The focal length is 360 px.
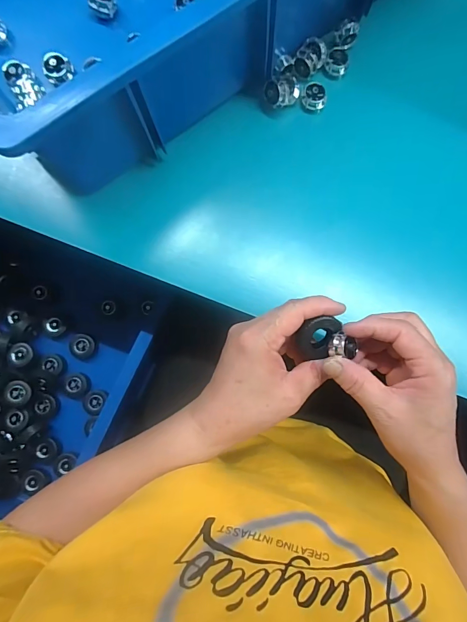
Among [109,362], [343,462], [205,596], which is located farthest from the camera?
[109,362]

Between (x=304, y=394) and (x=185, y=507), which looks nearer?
(x=185, y=507)

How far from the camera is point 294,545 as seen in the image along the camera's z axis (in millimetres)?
204

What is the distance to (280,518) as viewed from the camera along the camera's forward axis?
0.718ft

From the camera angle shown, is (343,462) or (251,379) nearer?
(251,379)

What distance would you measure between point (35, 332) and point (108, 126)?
0.392m

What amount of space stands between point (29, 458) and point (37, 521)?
336 millimetres

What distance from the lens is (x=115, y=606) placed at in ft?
0.566

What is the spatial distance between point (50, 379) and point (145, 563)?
45.2 centimetres

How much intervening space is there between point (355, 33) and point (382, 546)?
0.467 metres

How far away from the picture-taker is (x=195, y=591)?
0.574 feet

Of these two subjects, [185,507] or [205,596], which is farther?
[185,507]

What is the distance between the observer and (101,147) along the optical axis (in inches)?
13.22

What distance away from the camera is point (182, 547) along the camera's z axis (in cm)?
19.9

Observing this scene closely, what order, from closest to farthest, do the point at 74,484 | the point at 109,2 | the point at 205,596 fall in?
the point at 205,596
the point at 74,484
the point at 109,2

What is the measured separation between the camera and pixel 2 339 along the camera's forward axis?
1.913 feet

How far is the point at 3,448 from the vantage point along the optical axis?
565 millimetres

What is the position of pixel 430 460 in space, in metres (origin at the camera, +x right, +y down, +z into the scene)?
(0.140, 0.107, 0.228)

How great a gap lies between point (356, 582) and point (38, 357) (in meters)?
0.542

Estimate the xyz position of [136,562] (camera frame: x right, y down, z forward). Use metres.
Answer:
(-0.050, 0.138, 0.195)

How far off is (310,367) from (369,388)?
49 millimetres

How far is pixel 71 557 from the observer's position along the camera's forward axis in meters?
0.208

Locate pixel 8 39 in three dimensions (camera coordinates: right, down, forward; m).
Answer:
(-0.203, -0.250, 0.406)
